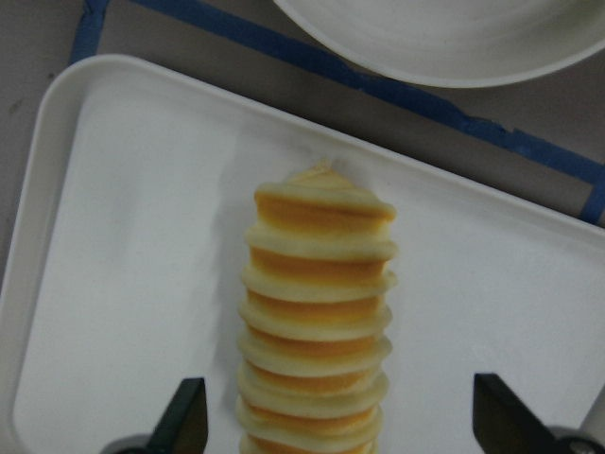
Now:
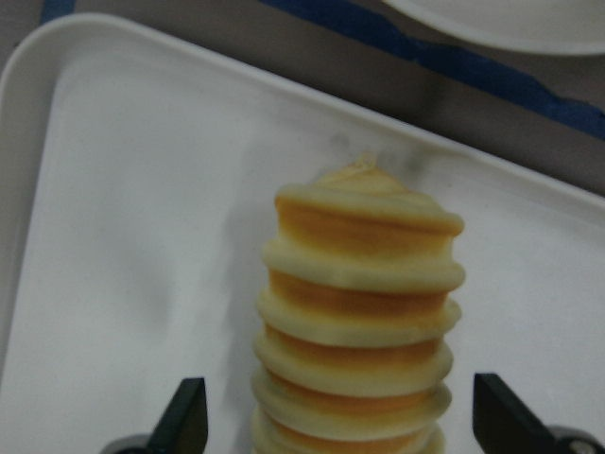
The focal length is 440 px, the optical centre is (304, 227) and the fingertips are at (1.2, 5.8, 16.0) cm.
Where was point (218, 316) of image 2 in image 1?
[209, 291]
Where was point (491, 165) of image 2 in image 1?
[418, 168]
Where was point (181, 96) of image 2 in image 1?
[180, 116]
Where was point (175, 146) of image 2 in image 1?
[176, 154]
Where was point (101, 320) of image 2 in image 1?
[113, 297]
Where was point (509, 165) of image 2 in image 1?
[433, 168]
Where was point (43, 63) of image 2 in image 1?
[73, 91]
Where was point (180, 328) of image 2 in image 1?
[177, 303]
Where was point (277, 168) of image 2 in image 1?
[256, 171]
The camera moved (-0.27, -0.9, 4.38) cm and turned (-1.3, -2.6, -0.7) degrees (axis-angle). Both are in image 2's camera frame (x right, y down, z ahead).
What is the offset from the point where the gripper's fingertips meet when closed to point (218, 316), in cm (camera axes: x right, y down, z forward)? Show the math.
In image 1: (209, 291)
Lens distortion: small
With the camera's turn undone = (209, 291) rotated by (1.3, 2.6, 0.7) degrees = (229, 279)
Shift in y = 279 − 316 = -37 px
Pixels from centre = 279 − 227 = 52 px
Depth = (focal length × move down − pixels from centre × move ahead) / shift = (440 × (-0.9) − 52 × 4.38) / (-37) = (-396 − 227.76) / (-37) = -623.76 / (-37) = 16.9 cm
Right of the camera = (x − centre x) × depth / focal length = (218 − 304) × 16.9 / 440 = -3.3 cm
Down from the camera = (y − centre y) × depth / focal length = (316 − 227) × 16.9 / 440 = 3.4 cm
Offset = (right, down, depth) − fingertips = (-3.3, 3.4, 16.9) − (1.2, 5.8, 16.0) = (-4.5, -2.4, 0.9) cm
If I closed now, would that point be between the fingertips? no
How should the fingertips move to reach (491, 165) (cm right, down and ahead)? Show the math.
In image 1: (418, 168)
Lens distortion: small
With the camera's turn undone = (418, 168) rotated by (1.3, 2.6, 0.7) degrees = (441, 159)
Shift in x = 441 − 491 = -50 px
Pixels from centre = 441 − 304 = 137 px
Depth = (focal length × move right − pixels from centre × move ahead) / shift = (440 × (-0.27) − 137 × 4.38) / (-50) = (-118.8 − 600.06) / (-50) = -718.86 / (-50) = 14.4 cm
Right of the camera = (x − centre x) × depth / focal length = (491 − 304) × 14.4 / 440 = 6.1 cm
Down from the camera = (y − centre y) × depth / focal length = (165 − 227) × 14.4 / 440 = -2.0 cm
Offset = (right, down, depth) − fingertips = (6.1, -2.0, 14.4) − (1.2, 5.8, 16.0) = (4.9, -7.8, -1.6) cm
If I closed now, would that point be between the fingertips? no
